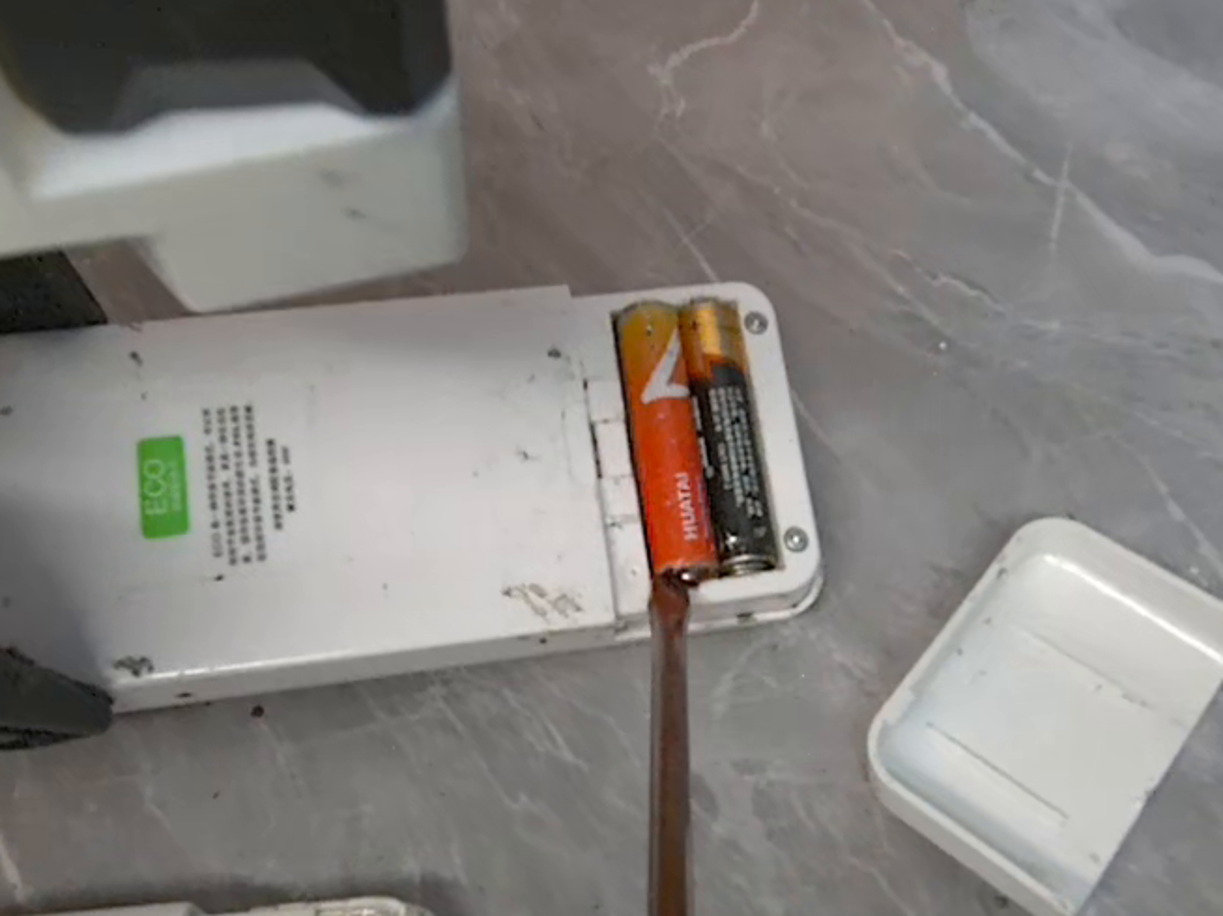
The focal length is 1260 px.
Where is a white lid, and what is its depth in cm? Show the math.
Location: (1040, 715)
Edges: (935, 639), (1161, 778)
Apparent span = sqrt((1161 - 935)^2 + (778 - 639)^2) = 265 px
Physical span ≈ 3.9 cm
Distance from the camera = focal length * physical span / apparent span = 1260 * 3.9 / 265 = 18.5 cm
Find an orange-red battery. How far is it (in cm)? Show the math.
Location: (655, 326)
Edges: (643, 303), (686, 577)
Apparent span = sqrt((686 - 643)^2 + (577 - 303)^2) = 277 px
Physical span ≈ 4.4 cm
Distance from the camera = focal length * physical span / apparent span = 1260 * 4.4 / 277 = 20.0 cm
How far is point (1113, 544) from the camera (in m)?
0.20
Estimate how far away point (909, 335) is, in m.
0.24
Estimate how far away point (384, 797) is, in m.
0.20
